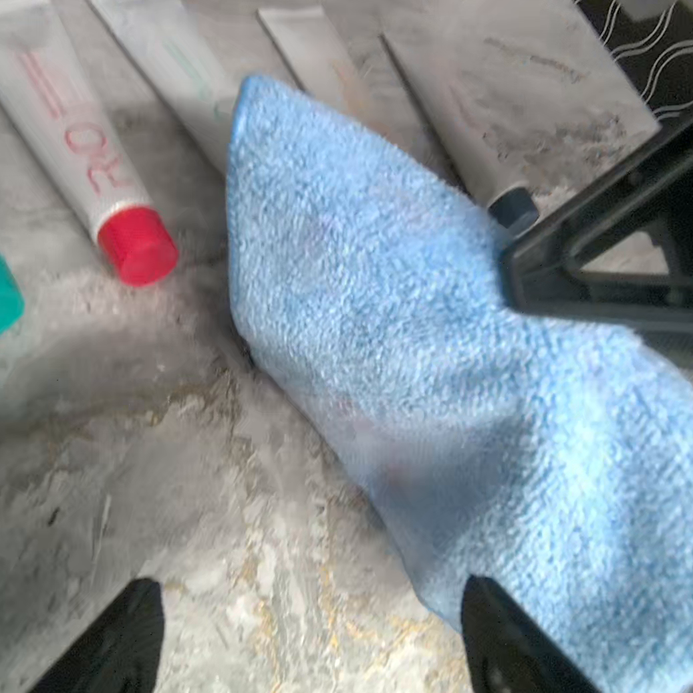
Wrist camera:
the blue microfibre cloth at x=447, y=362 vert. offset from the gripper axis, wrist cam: up by 2.4 centimeters
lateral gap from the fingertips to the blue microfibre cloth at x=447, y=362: right by 4.0 centimeters
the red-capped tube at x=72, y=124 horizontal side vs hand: left
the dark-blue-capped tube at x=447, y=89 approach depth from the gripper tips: 31.7 centimeters
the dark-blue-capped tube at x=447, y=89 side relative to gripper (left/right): right
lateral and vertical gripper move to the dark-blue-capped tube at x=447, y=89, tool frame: right by 9.4 centimeters, up by 10.4 centimeters
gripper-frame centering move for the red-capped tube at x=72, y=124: left by 10.6 centimeters, up by 8.5 centimeters
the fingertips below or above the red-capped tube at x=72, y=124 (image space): below
